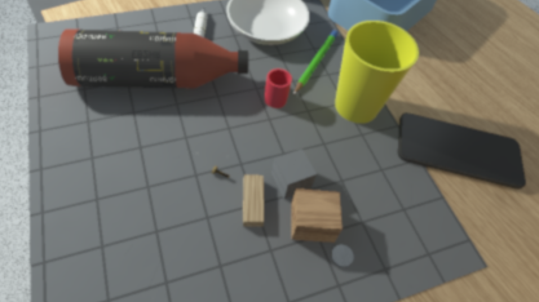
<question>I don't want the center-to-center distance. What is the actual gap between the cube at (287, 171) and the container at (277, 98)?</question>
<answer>Roughly 83 mm</answer>
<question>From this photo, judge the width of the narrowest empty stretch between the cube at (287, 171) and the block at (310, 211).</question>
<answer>Roughly 8 mm</answer>
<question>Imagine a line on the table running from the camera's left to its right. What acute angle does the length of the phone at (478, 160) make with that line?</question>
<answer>Roughly 13 deg</answer>
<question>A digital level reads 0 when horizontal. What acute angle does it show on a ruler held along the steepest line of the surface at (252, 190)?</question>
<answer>Roughly 0 deg</answer>
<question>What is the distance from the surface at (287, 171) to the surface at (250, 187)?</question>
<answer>Roughly 45 mm</answer>
